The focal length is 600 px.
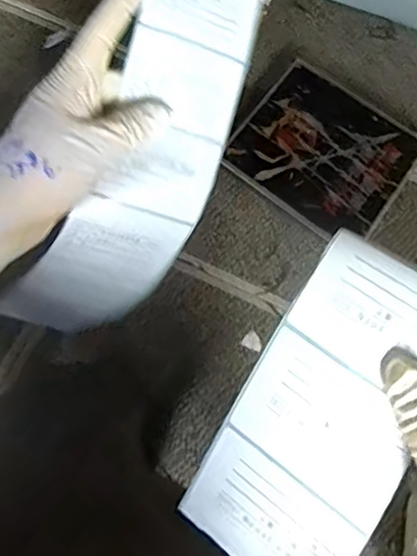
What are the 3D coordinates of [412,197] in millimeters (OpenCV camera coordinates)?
(449, -179, 1299)

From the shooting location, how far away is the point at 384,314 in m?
0.269

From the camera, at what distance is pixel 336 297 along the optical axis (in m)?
0.274

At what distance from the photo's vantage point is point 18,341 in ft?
4.080

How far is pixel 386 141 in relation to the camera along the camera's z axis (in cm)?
123.6

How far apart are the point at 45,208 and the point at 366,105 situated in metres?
1.079

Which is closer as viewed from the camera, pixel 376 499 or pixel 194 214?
pixel 376 499

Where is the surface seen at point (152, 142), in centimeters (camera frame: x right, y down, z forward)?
(-3.2, -7.9, 33.7)

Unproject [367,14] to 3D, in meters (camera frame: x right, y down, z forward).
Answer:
(0.410, -0.671, 1.408)

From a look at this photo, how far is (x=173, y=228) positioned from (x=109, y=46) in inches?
4.43

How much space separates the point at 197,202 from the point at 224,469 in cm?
14.0

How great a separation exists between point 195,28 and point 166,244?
0.131 m

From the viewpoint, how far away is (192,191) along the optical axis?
354 mm

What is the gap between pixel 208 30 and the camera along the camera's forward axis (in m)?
0.328

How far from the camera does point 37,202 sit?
31.7 centimetres

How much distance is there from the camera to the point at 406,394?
25.7 centimetres

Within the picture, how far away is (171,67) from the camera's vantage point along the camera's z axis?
0.331 meters

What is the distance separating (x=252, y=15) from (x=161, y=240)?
0.149m

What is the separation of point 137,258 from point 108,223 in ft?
0.111
